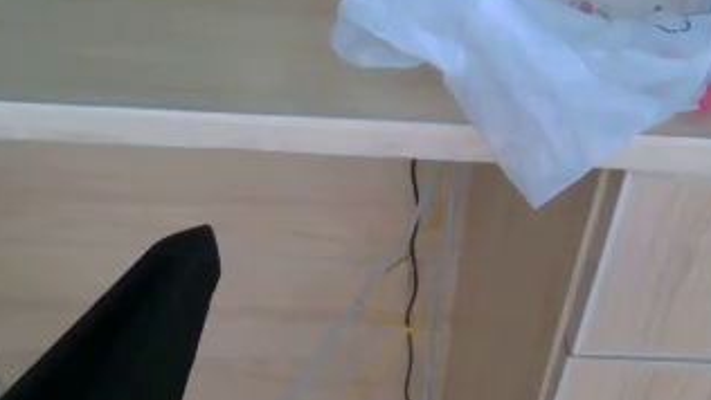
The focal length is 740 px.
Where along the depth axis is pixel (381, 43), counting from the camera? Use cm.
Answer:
27.1 centimeters.
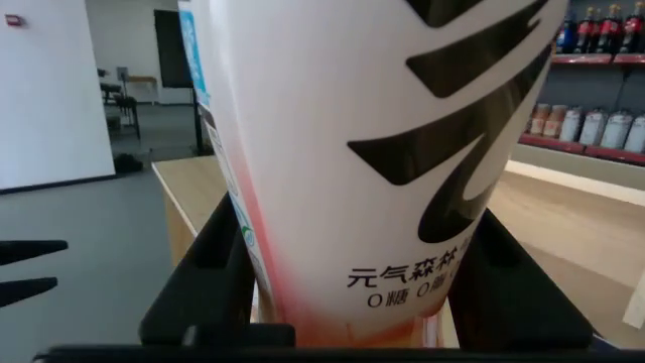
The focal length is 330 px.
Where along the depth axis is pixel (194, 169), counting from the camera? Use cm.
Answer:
100.0 centimeters.
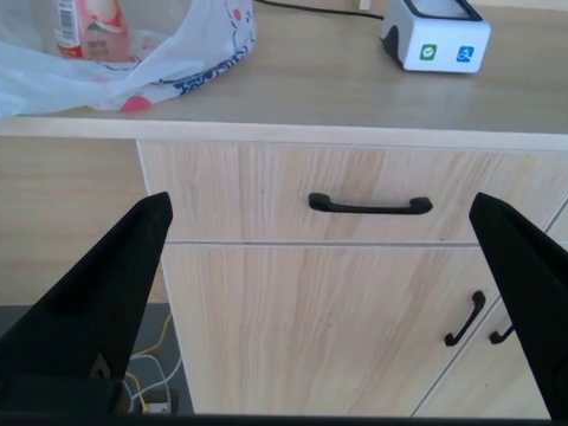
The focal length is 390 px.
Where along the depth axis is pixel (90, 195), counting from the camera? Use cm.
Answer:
89.1 centimeters.
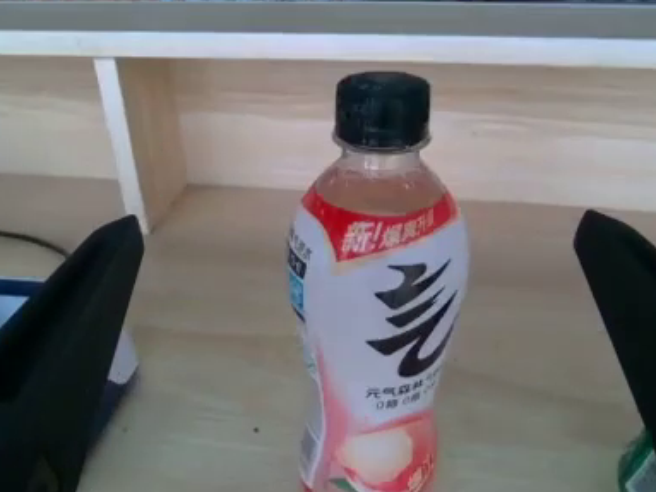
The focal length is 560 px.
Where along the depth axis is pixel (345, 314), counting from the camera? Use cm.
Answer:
20.5 centimeters.
